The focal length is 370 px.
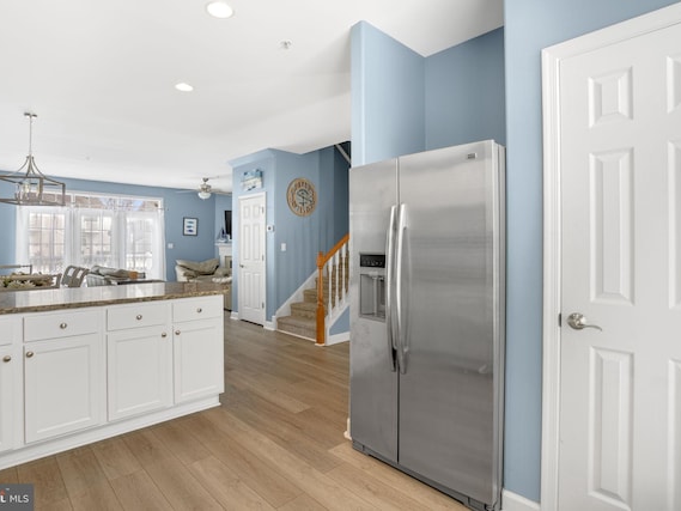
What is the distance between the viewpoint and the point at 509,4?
1.78 meters

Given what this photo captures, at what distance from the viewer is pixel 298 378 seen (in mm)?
3600

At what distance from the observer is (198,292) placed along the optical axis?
2.78 metres

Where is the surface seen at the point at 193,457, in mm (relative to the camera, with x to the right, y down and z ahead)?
(-889, 1219, 2226)

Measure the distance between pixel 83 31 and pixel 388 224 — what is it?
2.49m

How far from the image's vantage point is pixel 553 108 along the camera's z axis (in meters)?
1.67

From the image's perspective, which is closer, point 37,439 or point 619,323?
point 619,323

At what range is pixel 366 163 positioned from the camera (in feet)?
8.14

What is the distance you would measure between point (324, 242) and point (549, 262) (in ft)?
15.8

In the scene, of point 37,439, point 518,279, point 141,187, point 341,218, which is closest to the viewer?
point 518,279

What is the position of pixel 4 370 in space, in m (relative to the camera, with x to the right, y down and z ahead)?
(-1.84, 0.63, 2.00)

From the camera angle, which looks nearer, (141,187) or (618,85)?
(618,85)

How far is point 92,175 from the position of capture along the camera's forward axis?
24.6 feet

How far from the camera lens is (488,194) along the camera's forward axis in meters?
1.73

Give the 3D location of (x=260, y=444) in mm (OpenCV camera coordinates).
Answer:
(-519, 1220, 2389)

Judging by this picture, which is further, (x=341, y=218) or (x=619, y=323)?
(x=341, y=218)

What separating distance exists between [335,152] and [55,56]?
436 centimetres

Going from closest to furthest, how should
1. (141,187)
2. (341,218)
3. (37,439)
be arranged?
1. (37,439)
2. (341,218)
3. (141,187)

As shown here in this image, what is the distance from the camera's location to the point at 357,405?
7.52 feet

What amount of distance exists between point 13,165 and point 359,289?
748cm

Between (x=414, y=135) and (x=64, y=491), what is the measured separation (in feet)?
10.1

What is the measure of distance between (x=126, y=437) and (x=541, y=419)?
98.0 inches

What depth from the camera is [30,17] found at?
2.37 meters
